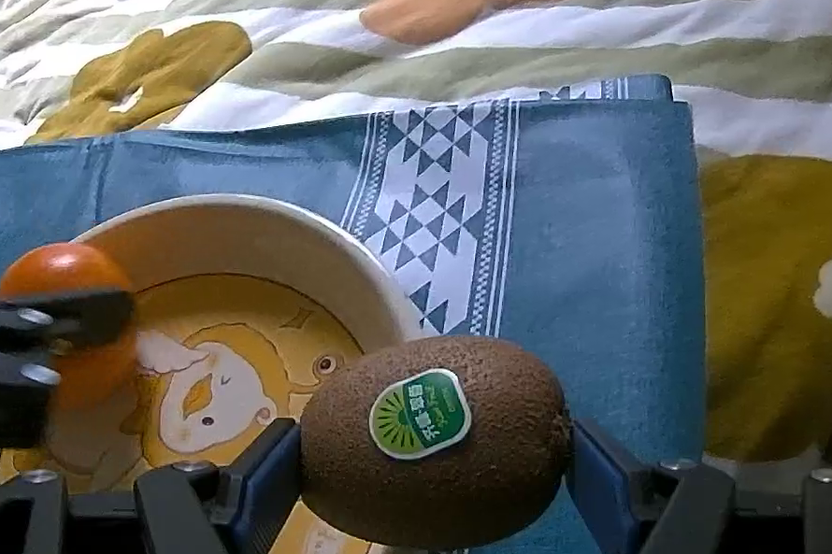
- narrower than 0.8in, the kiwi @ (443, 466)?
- no
